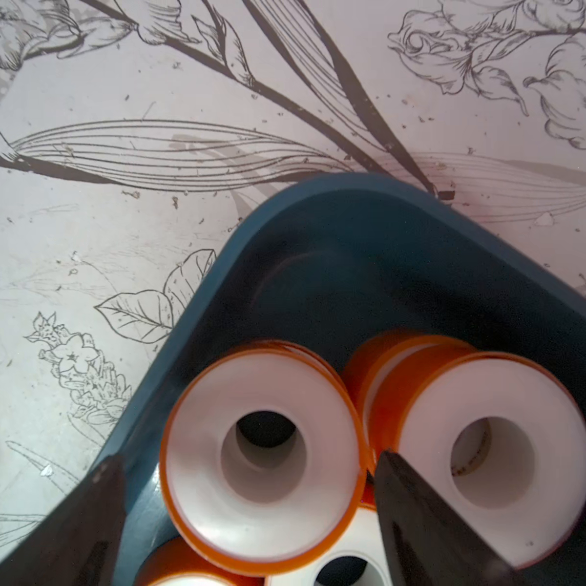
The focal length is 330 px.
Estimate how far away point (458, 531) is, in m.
0.066
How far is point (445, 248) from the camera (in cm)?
12.2
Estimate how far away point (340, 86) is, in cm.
17.8
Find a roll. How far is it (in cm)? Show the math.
Pixel: (260, 505)
Opposite edges: (160, 461), (364, 461)
Span in pixels = 364 - 160 = 204 px
Actual span ≈ 7.2 cm
Depth = focal length * actual span / span in pixels = 330 * 7.2 / 204 = 11.6 cm
